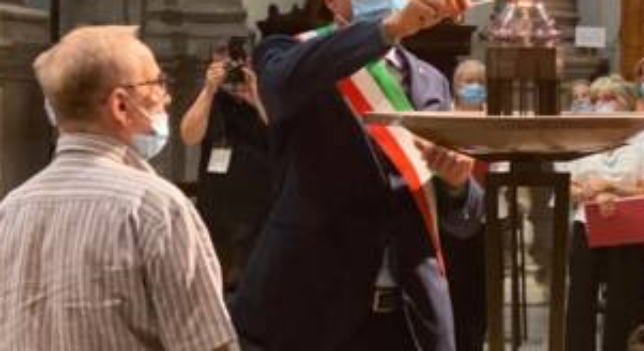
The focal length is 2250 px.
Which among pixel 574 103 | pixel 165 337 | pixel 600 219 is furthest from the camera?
pixel 574 103

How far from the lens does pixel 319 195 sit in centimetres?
449

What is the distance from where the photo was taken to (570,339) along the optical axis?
1035cm

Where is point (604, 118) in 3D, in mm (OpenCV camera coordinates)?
(474, -95, 3770)

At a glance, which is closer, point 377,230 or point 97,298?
point 97,298

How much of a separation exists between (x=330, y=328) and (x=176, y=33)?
11072 mm

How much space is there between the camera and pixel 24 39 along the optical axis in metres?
12.9

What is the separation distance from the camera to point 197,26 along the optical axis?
15.5 meters

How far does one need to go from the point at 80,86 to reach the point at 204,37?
11.7 m

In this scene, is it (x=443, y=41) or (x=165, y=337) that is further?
(x=443, y=41)

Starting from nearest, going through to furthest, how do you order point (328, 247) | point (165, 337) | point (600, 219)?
point (165, 337), point (328, 247), point (600, 219)

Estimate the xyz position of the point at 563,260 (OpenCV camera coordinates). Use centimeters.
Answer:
(44, 15, 410)

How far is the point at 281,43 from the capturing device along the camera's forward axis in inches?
177

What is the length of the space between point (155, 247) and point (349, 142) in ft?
2.72

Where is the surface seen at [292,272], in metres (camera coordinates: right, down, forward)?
(-0.06, 0.19, 4.47)

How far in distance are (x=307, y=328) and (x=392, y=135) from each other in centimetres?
41

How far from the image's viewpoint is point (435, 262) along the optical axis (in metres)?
4.53

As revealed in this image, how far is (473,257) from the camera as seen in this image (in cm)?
1087

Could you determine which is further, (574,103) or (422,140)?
(574,103)

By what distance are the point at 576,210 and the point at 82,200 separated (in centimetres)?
731

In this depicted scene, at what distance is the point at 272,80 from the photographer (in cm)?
438

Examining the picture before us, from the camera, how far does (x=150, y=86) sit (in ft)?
12.7

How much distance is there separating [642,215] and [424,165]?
5986 millimetres
